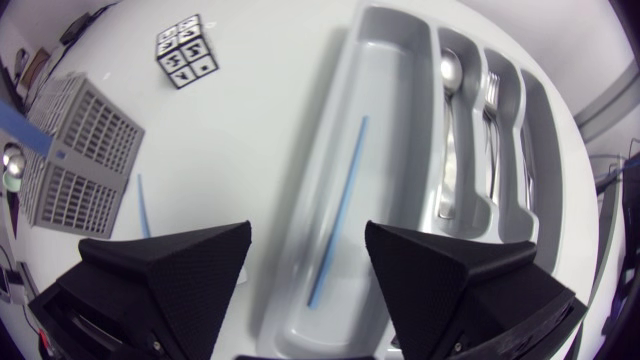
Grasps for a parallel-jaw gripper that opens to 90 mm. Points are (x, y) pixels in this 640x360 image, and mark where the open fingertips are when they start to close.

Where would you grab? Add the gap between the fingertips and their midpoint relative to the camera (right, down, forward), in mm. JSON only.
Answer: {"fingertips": [[165, 78], [213, 29]], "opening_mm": 90, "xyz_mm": [-148, -142, 222]}

